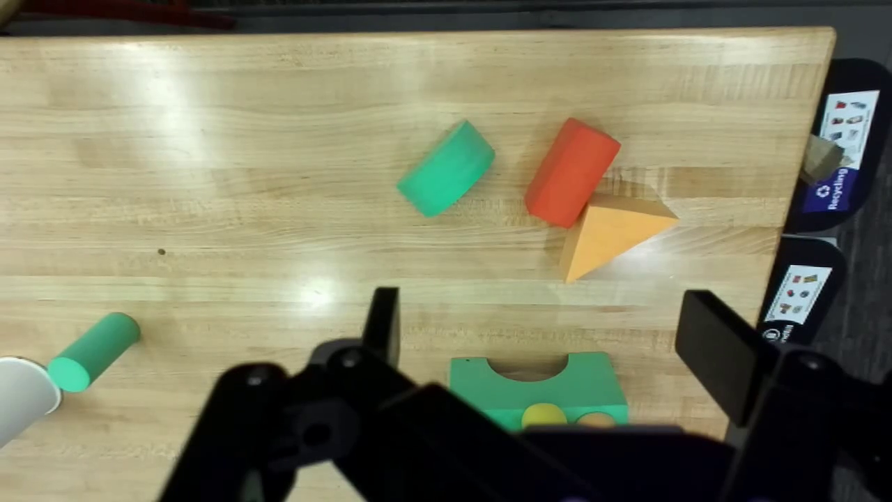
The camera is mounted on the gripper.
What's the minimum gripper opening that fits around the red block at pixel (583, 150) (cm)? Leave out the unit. 4.7
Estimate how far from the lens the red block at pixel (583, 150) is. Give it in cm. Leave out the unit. 37.4
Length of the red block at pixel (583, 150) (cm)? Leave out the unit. 7.6
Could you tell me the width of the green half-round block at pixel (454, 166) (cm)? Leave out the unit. 4.1
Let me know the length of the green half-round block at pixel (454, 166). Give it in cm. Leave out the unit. 7.7
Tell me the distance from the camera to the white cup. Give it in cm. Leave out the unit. 51.7
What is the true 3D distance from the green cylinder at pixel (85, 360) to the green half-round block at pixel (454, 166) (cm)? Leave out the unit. 36.0
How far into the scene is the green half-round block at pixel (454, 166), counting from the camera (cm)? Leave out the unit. 38.2
